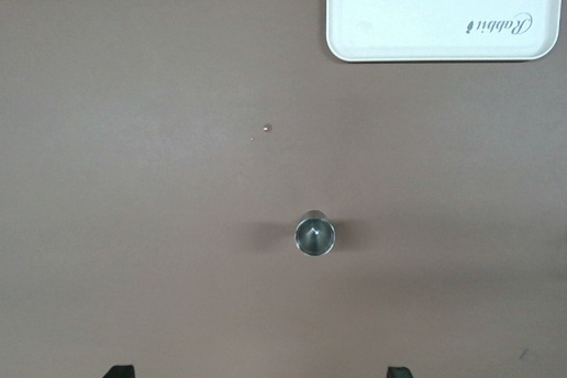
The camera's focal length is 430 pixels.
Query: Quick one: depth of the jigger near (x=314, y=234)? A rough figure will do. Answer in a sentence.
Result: In this image, the depth of the jigger near (x=314, y=234) is roughly 0.51 meters.
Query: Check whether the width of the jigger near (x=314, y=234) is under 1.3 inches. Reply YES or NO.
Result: NO
